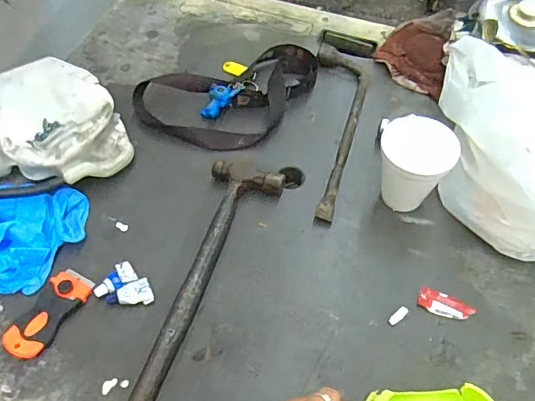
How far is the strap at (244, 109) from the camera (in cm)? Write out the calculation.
Edges: (136, 115), (318, 67)
Actual size ≈ 25.4 cm
Apparent size = √((318 - 136)² + (115 - 67)²) = 188 px
Focal length ≈ 470 px
Depth = focal length · actual size / apparent size = 470 · 25.4 / 188 = 63.5 cm
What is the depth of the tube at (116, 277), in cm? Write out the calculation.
Edges: (93, 292), (134, 270)
Actual size ≈ 4.9 cm
Apparent size = √((134 - 93)² + (292 - 270)²) = 47 px
Depth = focal length · actual size / apparent size = 470 · 4.9 / 47 = 49.0 cm
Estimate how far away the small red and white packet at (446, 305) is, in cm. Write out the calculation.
Edges: (418, 293), (475, 313)
Actual size ≈ 6.1 cm
Apparent size = √((475 - 418)² + (313 - 293)²) = 60 px
Depth = focal length · actual size / apparent size = 470 · 6.1 / 60 = 47.8 cm
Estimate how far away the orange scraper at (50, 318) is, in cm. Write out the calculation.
Edges: (81, 275), (11, 355)
Actual size ≈ 10.8 cm
Apparent size = √((81 - 11)² + (355 - 275)²) = 106 px
Depth = focal length · actual size / apparent size = 470 · 10.8 / 106 = 47.9 cm
